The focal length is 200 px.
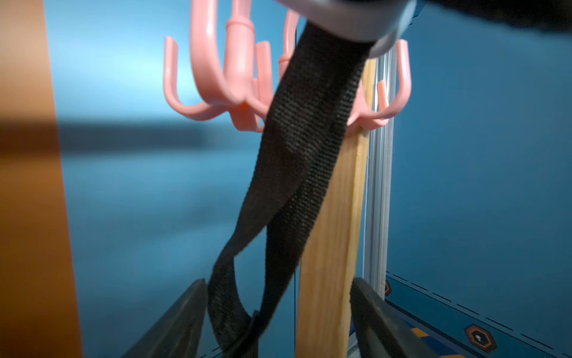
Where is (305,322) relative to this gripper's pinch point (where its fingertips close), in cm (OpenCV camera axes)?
(2.3, 7.7, 9.1)

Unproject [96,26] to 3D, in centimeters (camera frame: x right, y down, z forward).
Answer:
(-19.5, -14.9, 21.3)

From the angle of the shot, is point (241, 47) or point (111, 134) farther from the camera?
point (111, 134)

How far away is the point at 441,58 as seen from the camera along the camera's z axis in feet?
1.41

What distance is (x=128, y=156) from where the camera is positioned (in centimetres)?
23.9

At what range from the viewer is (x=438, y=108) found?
43.7 cm

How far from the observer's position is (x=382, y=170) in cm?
52.5

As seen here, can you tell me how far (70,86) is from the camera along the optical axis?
206mm

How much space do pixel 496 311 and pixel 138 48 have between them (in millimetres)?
714

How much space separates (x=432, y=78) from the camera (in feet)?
1.45

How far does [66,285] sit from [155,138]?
17.6 centimetres

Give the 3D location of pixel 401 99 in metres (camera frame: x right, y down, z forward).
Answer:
(0.066, -0.038, 0.108)

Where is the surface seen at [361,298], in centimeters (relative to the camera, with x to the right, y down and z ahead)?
(3.5, 4.9, 8.6)

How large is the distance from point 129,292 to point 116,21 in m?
0.30

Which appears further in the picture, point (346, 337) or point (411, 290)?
point (411, 290)

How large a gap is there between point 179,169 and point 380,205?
19.31 inches

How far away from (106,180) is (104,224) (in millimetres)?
48

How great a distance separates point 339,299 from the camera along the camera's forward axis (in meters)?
0.16

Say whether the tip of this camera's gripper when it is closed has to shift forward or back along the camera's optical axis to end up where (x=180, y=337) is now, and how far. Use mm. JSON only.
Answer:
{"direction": "back", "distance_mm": 28}

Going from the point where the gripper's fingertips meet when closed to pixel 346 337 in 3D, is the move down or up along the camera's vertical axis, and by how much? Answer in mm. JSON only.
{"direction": "down", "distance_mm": 74}

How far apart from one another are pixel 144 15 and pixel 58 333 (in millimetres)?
348

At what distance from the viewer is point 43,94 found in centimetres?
19.5

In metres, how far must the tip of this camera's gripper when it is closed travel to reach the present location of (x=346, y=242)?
0.07

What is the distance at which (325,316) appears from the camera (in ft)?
0.55

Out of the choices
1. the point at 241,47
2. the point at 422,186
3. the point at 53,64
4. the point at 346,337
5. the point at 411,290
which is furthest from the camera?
the point at 411,290

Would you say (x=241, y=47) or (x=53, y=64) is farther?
(x=53, y=64)

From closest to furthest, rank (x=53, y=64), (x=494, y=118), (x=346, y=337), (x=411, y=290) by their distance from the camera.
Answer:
1. (x=346, y=337)
2. (x=53, y=64)
3. (x=494, y=118)
4. (x=411, y=290)
